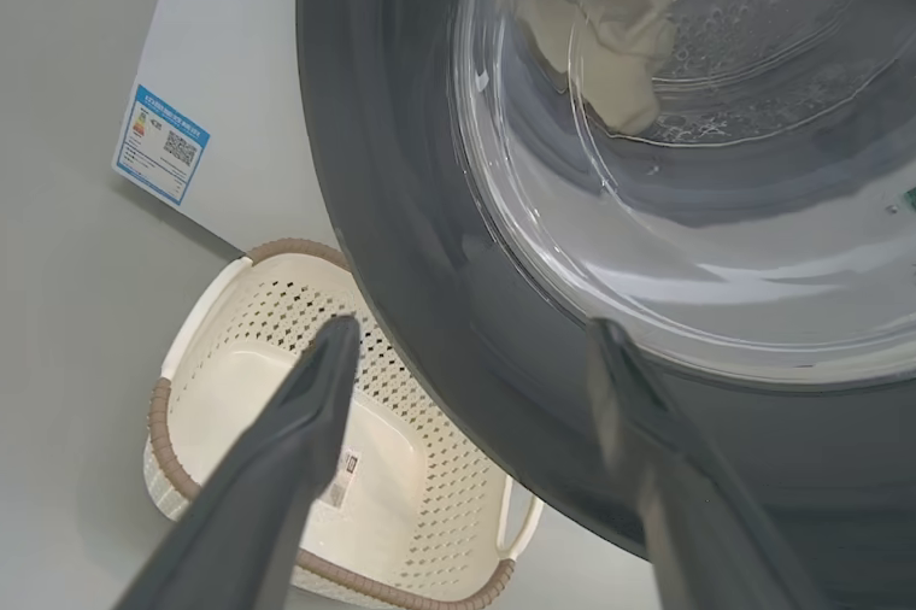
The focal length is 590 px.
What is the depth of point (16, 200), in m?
0.523
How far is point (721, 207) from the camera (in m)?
0.443
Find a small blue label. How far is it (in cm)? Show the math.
Location: (162, 148)
Endpoints: (125, 125), (196, 167)
Size in the image = √((196 − 125)² + (167 − 125)²) = 82 px
Actual size ≈ 7.0 cm
Distance = focal length × actual size / size in the image = 590 × 7.0 / 82 = 50.4 cm
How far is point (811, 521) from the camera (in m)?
0.262
